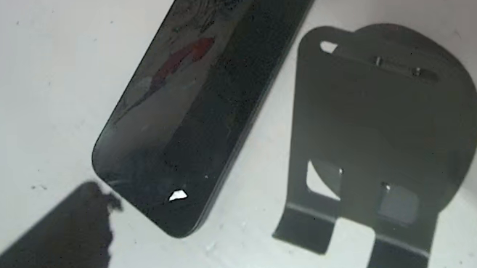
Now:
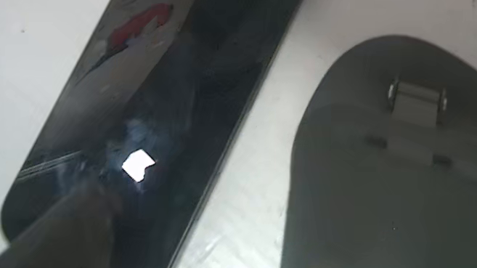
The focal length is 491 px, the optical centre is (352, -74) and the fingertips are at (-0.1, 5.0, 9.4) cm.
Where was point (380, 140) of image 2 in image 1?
[345, 49]
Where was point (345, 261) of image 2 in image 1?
[332, 149]
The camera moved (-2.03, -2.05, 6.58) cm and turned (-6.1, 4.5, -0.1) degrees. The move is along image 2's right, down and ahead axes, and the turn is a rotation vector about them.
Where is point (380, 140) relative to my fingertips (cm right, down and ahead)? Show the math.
Same point in image 1: (345, 49)
Lens distortion: small
With the camera's turn undone = (345, 49) rotated by (6.1, -4.5, 0.1) degrees = (307, -5)
Disparity in y = -5 − 140 = -145 px
Pixels from centre = -5 − (-74) = 69 px
Depth = (focal length × move down − pixels from centre × move ahead) ÷ disparity = (491 × (-2.05) − 69 × 6.58) ÷ (-145) = (-1006.55 − 454.02) ÷ (-145) = -1460.57 ÷ (-145) = 10.1 cm
Right of the camera ≈ 0.6 cm
Down from the camera ≈ 4.1 cm
Offset = (right, down, depth) − fingertips = (0.6, 4.1, 10.1) − (-0.1, 5.0, 9.4) = (0.7, -0.9, 0.7) cm
Is that point where the fingertips would close? maybe
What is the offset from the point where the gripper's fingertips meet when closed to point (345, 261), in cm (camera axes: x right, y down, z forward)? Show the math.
Same point in image 1: (332, 149)
Lens distortion: small
With the camera's turn undone = (332, 149) rotated by (6.1, -4.5, 0.1) degrees = (294, 90)
Disparity in y = 90 − 261 = -171 px
Pixels from centre = 90 − (-74) = 164 px
Depth = (focal length × move down − pixels from centre × move ahead) ÷ disparity = (491 × (-2.05) − 164 × 6.58) ÷ (-171) = (-1006.55 − 1079.12) ÷ (-171) = -2085.67 ÷ (-171) = 12.2 cm
Right of the camera ≈ -0.2 cm
Down from the camera ≈ 7.8 cm
Offset = (right, down, depth) − fingertips = (-0.2, 7.8, 12.2) − (-0.1, 5.0, 9.4) = (-0.1, 2.8, 2.8) cm
Is that point where the fingertips would close? no
